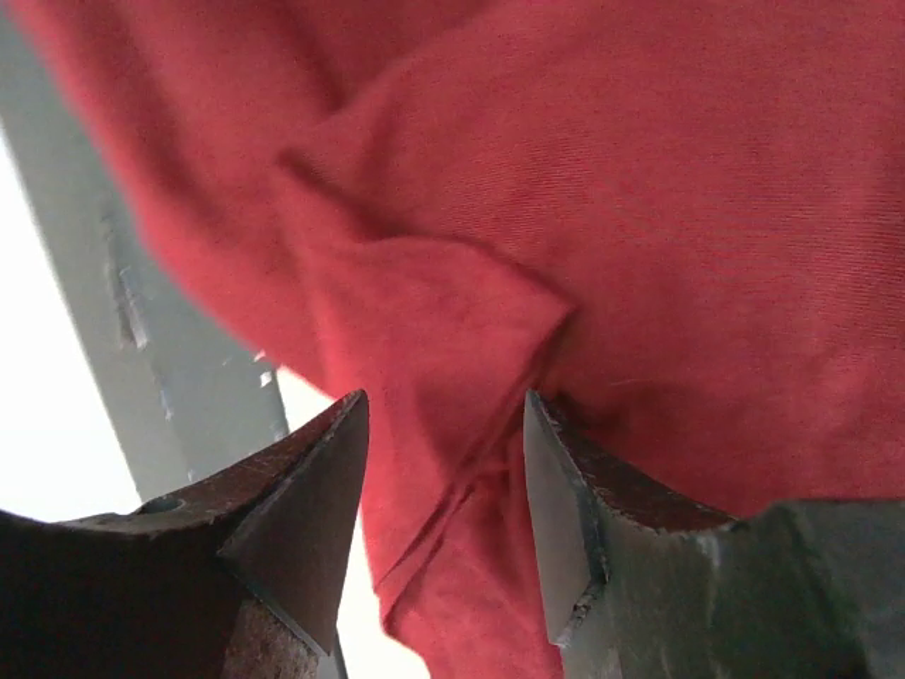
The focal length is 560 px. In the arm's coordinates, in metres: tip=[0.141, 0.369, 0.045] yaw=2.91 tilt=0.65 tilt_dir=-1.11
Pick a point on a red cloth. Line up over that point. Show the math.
Red cloth: at (627, 208)
Where the gripper would land: (466, 384)
Gap right in the image ~ 0.039 m
Gap up in the image ~ 0.052 m
Image right, in the arm's axes = (cos(yaw), sin(yaw)) = (cos(2.91), sin(2.91)) = (-0.973, 0.230)
Image up, in the arm's axes = (-sin(yaw), cos(yaw)) = (-0.230, -0.973)
Move = gap right * image right + gap up * image up = 0.039 * (-0.973, 0.230) + 0.052 * (-0.230, -0.973) = (-0.050, -0.042) m
Target = tip + move = (0.141, 0.369) + (-0.050, -0.042) = (0.091, 0.327) m
Distance to move = sqrt((-0.050)**2 + (-0.042)**2) = 0.065 m
Lined up before moving (within 0.02 m)? 0.065 >= 0.02, so no
